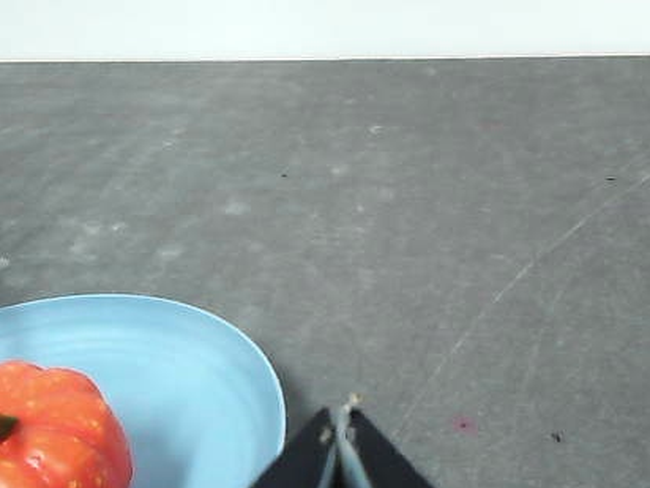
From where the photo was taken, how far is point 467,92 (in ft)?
2.118

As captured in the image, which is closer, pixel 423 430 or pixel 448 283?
pixel 423 430

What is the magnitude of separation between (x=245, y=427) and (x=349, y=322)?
90 mm

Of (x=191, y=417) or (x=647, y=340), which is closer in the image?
(x=191, y=417)

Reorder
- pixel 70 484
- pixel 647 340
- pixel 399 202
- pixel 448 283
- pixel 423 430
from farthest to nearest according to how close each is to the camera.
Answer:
pixel 399 202, pixel 448 283, pixel 647 340, pixel 423 430, pixel 70 484

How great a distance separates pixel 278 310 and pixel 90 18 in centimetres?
54.6

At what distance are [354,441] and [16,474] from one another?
0.142 m

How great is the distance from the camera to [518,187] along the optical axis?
47.6 cm

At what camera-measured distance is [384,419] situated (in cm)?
29.7

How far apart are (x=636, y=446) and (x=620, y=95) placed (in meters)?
0.416

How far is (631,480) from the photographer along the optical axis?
0.261m

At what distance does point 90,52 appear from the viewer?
2.648 ft

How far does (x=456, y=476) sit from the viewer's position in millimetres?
269

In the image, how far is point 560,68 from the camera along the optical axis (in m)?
0.690

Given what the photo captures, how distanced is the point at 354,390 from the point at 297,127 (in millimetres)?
326

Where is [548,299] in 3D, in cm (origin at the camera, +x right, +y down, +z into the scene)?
(11.5, 2.9, 36.4)

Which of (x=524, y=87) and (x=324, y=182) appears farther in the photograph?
(x=524, y=87)

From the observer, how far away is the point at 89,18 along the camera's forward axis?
30.96 inches

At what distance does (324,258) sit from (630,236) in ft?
0.584

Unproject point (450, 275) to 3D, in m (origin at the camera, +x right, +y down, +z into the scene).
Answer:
(0.069, 0.017, 0.389)

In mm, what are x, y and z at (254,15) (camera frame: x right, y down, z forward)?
(-72, -236, 755)

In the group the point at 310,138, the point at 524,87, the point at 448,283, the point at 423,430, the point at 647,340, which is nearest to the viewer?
the point at 423,430

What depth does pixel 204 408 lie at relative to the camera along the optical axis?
0.999ft
